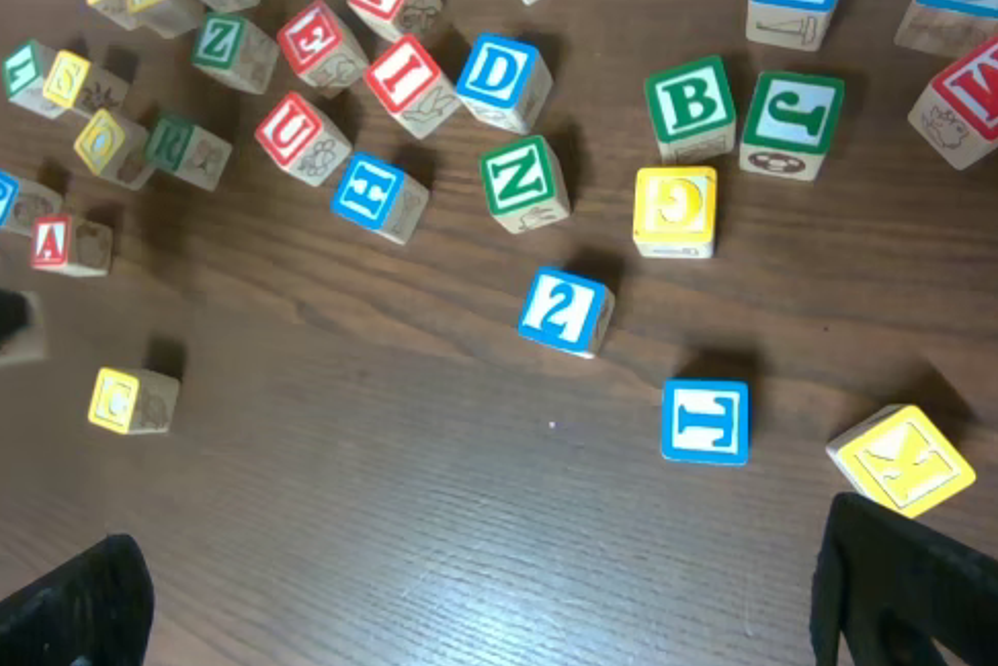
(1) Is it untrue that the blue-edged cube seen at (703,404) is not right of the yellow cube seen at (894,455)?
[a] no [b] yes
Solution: [a] no
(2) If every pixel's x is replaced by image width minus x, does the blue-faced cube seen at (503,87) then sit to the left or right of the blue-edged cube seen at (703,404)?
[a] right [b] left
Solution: [a] right
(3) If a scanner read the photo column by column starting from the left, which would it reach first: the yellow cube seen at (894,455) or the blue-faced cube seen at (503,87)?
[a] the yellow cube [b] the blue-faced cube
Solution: [b] the blue-faced cube
